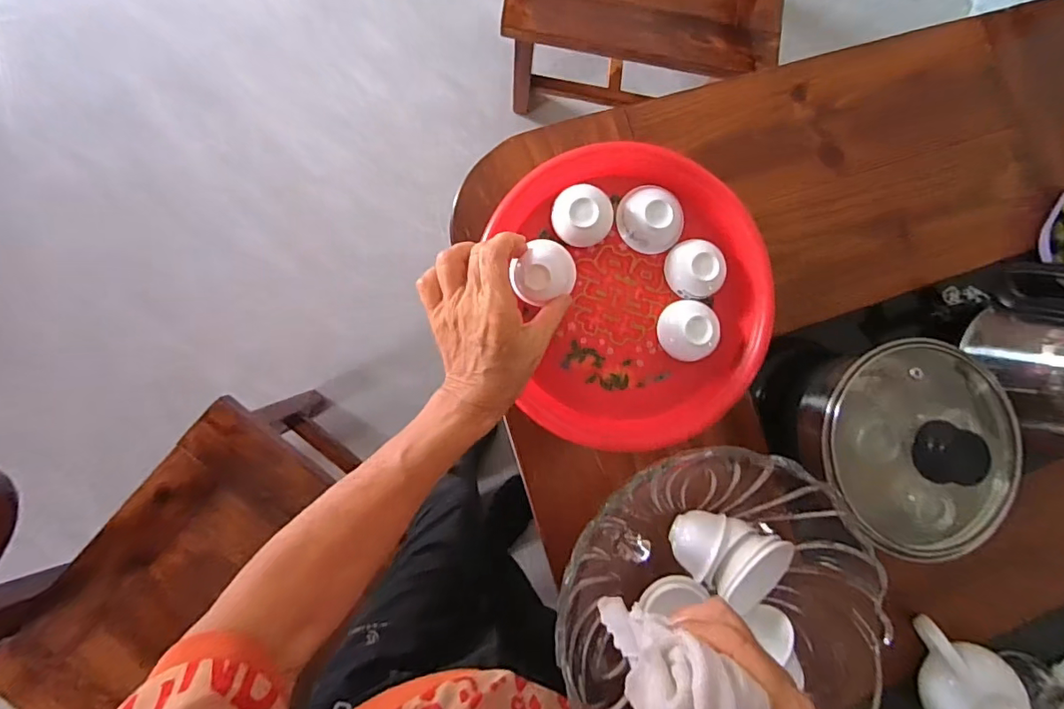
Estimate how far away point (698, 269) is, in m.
0.457
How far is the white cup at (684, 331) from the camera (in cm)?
46.3
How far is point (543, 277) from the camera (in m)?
0.399
